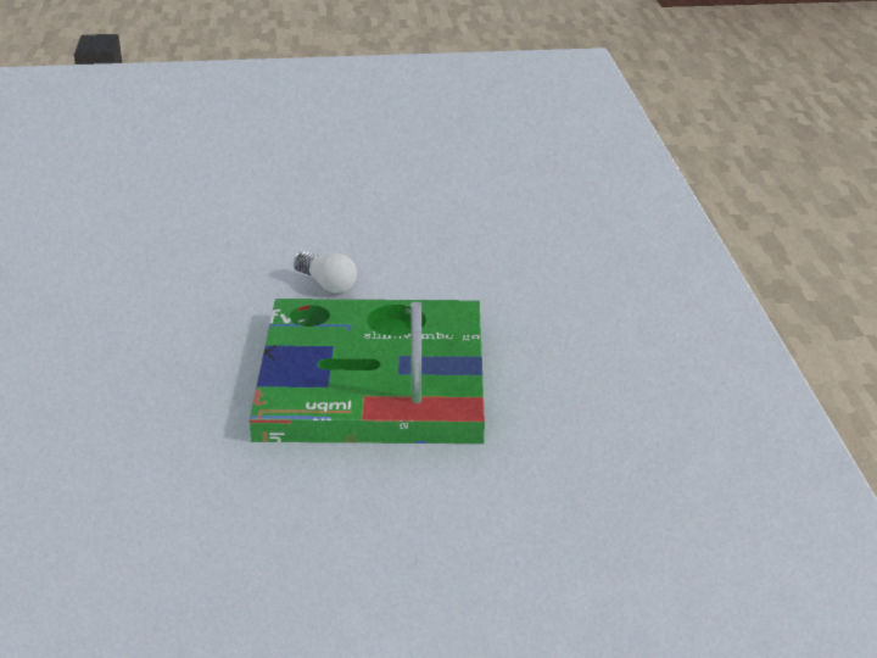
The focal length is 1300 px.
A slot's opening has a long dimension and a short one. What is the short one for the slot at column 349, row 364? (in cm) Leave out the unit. 1
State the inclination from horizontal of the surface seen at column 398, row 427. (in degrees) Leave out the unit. 89
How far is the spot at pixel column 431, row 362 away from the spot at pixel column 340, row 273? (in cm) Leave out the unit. 9
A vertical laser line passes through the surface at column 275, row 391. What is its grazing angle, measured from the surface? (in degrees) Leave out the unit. 90
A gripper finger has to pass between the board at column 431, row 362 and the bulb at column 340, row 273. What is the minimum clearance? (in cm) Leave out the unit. 2
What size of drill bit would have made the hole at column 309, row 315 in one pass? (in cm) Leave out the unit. 2
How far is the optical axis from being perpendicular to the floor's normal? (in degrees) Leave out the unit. 33
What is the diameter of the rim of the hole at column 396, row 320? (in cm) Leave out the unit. 3
